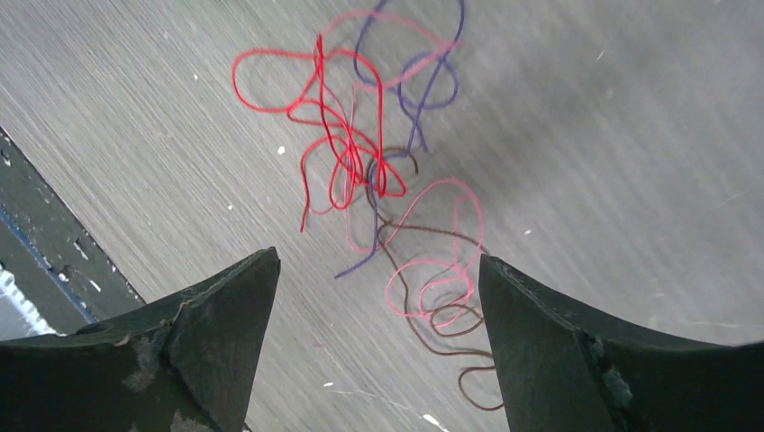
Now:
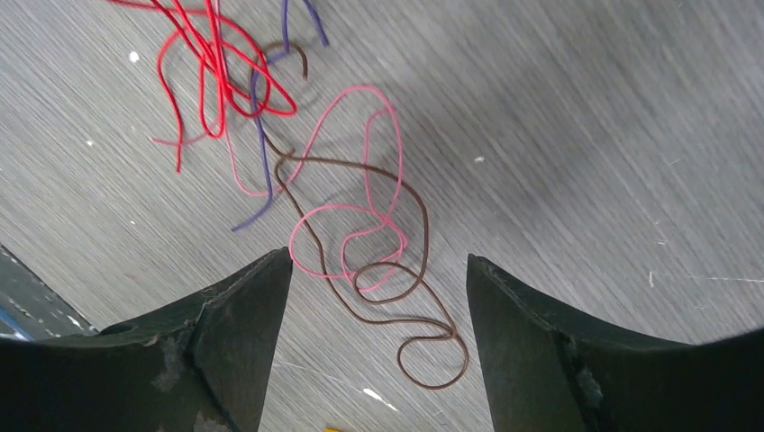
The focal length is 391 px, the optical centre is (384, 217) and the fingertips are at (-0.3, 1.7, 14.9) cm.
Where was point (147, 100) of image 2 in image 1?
[284, 180]
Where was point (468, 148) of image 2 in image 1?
[520, 224]
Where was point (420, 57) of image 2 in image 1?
[490, 163]
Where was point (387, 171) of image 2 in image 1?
[461, 235]
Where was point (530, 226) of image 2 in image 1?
[563, 280]
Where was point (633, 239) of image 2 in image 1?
[638, 292]
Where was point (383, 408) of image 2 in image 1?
out of view
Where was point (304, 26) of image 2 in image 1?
[411, 139]
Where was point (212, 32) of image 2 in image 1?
[348, 140]
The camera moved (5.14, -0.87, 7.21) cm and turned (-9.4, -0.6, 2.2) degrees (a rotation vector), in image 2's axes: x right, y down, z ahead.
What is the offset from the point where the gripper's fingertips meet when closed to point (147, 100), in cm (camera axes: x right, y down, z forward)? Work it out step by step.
Same point in image 1: (284, 180)
Lens distortion: small
Corrected for the turn = (284, 180) rotated by (9.4, 0.6, -2.2) degrees = (283, 118)
Disparity in x = 283 − 147 = 136 px
Pixels from centre = 283 − 384 = -101 px
Depth = (focal length × move right − pixels from centre × move ahead) ÷ disparity = (391 × 5.14 − (-101) × 7.21) ÷ 136 = (2009.74 − (-728.21)) ÷ 136 = 2737.95 ÷ 136 = 20.1 cm
Right of the camera = (x − centre x) × depth ÷ focal length = (147 − 384) × 20.1 ÷ 391 = -12.2 cm
Down from the camera = (y − centre y) × depth ÷ focal length = (100 − 217) × 20.1 ÷ 391 = -6.0 cm
From the fingertips = (right, down, depth) − fingertips = (-12.2, -6.0, 20.1) − (-0.3, 1.7, 14.9) = (-11.9, -7.7, 5.2) cm
Is that point where the fingertips would close? no
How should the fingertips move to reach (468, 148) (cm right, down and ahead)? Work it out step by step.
Same point in image 1: (520, 224)
Lens distortion: small
Corrected for the turn = (520, 224) rotated by (9.4, 0.6, -2.2) degrees = (525, 154)
Disparity in x = 525 − 468 = 57 px
Pixels from centre = 525 − 384 = 141 px
Depth = (focal length × move right − pixels from centre × move ahead) ÷ disparity = (391 × 5.14 − 141 × 7.21) ÷ 57 = (2009.74 − 1016.61) ÷ 57 = 993.13 ÷ 57 = 17.4 cm
Right of the camera = (x − centre x) × depth ÷ focal length = (468 − 384) × 17.4 ÷ 391 = 3.7 cm
Down from the camera = (y − centre y) × depth ÷ focal length = (148 − 217) × 17.4 ÷ 391 = -3.1 cm
From the fingertips = (right, down, depth) − fingertips = (3.7, -3.1, 17.4) − (-0.3, 1.7, 14.9) = (4.0, -4.8, 2.5) cm
Is that point where the fingertips would close? no
